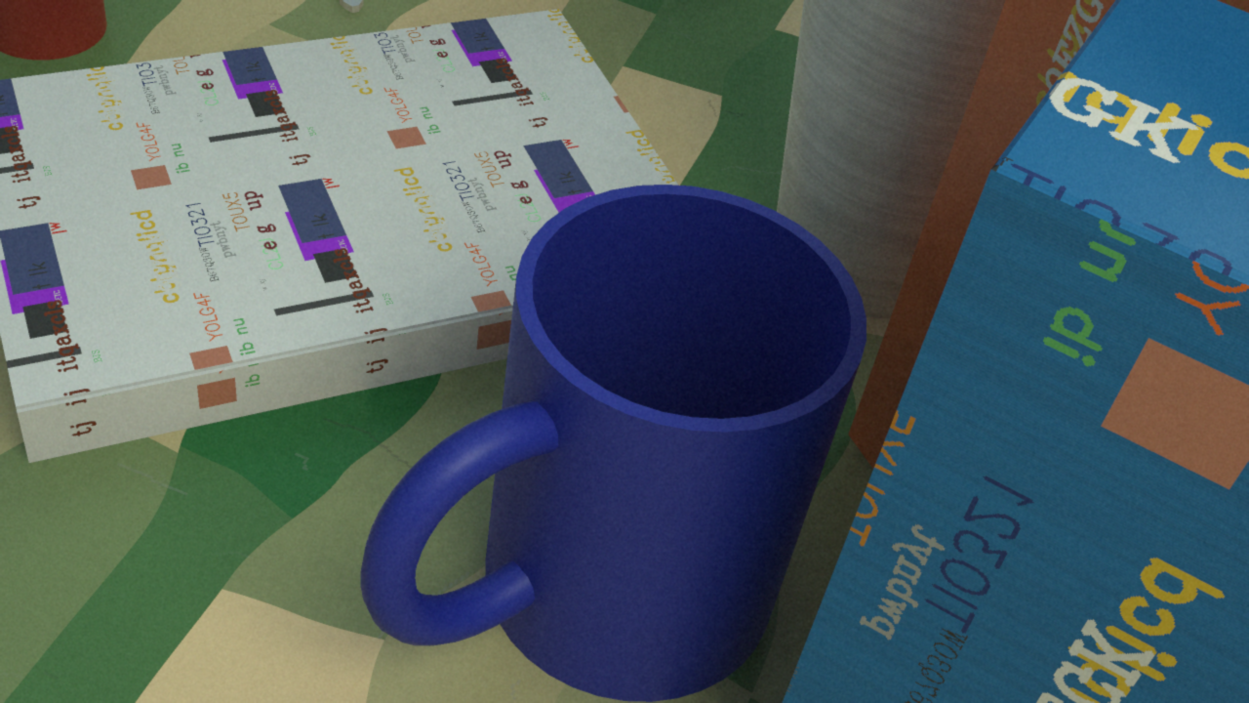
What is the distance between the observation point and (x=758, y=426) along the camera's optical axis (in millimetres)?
253

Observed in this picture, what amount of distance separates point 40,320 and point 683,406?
0.492 ft

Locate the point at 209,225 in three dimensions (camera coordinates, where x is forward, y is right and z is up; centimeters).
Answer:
(37.1, -10.4, 3.2)

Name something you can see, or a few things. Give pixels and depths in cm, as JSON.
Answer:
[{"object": "mug", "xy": [619, 486], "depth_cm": 26.5}]

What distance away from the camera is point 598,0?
0.50 metres

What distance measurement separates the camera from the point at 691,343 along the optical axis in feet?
1.06

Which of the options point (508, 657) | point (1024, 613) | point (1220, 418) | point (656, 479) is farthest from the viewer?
point (508, 657)

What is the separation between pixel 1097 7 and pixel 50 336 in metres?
0.24

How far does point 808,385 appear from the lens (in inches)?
11.87

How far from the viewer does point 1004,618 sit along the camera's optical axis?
0.726 ft

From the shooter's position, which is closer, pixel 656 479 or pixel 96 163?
pixel 656 479

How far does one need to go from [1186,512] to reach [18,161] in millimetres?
303

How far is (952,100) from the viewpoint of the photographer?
0.34m

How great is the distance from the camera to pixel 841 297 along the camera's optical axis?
0.924 feet

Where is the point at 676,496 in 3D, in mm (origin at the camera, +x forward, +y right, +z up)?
(263, 9, -26)

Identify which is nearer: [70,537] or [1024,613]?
[1024,613]

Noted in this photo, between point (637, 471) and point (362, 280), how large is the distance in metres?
0.13

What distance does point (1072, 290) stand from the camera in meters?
0.18
